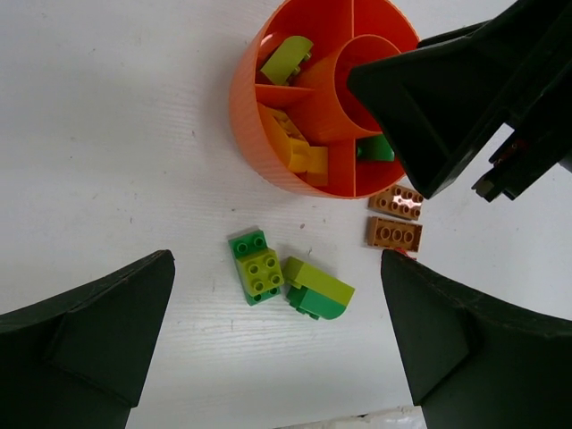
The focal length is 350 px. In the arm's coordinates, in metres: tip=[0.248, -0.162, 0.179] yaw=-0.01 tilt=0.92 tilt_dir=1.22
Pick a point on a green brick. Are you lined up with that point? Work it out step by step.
Green brick: at (310, 303)
Where the gripper would land if it went straight down: (204, 230)
Gap right in the image ≈ 0.089 m
Gap up in the image ≈ -0.067 m
Image right, in the arm's axes = (cos(yaw), sin(yaw)) = (cos(-0.01), sin(-0.01)) = (1.000, -0.010)
Image up, in the arm's axes = (-sin(yaw), cos(yaw)) = (0.010, 1.000)
Move = gap right × image right + gap up × image up = 0.089 × (1.000, -0.010) + (-0.067) × (0.010, 1.000) = (0.088, -0.068) m
Goal = tip + move = (0.248, -0.162) + (0.088, -0.068) = (0.336, -0.230) m
Distance to move = √(0.088² + (-0.068)²) = 0.111 m
Lined up (within 0.02 m)? 0.111 ≥ 0.02, so no
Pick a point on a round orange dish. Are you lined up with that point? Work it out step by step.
Round orange dish: at (332, 22)
Where the gripper would land if it went straight down: (204, 230)
Gap right in the image ≈ 0.082 m
Gap up in the image ≈ 0.158 m
Image right, in the arm's axes = (cos(yaw), sin(yaw)) = (cos(-0.01), sin(-0.01)) = (1.000, -0.010)
Image up, in the arm's axes = (-sin(yaw), cos(yaw)) = (0.010, 1.000)
Move = gap right × image right + gap up × image up = 0.082 × (1.000, -0.010) + 0.158 × (0.010, 1.000) = (0.084, 0.157) m
Goal = tip + move = (0.248, -0.162) + (0.084, 0.157) = (0.332, -0.005) m
Distance to move = √(0.084² + 0.157²) = 0.178 m
Lined up (within 0.02 m)? 0.178 ≥ 0.02, so no
